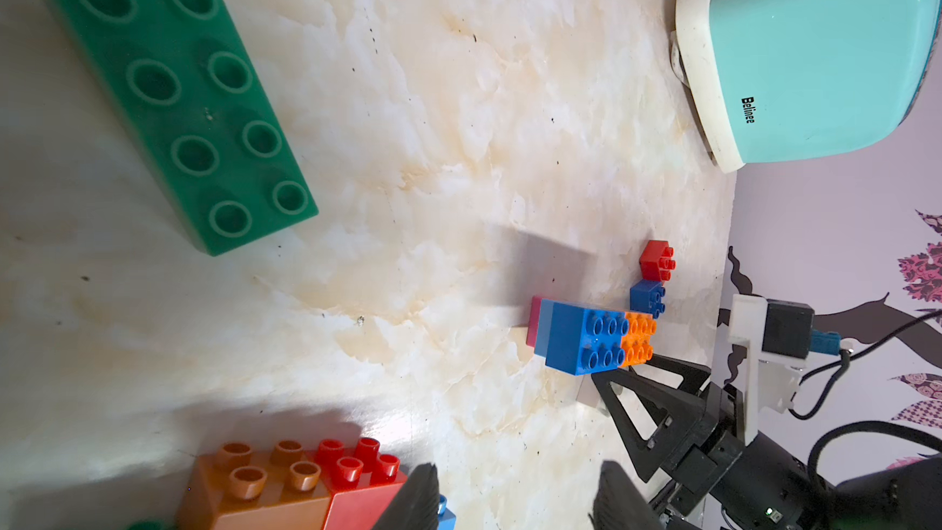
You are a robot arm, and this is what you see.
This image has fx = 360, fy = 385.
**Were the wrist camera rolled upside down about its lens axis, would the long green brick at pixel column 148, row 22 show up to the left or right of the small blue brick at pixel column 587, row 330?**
right

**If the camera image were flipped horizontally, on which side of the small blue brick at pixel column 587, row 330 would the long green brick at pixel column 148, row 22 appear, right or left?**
right

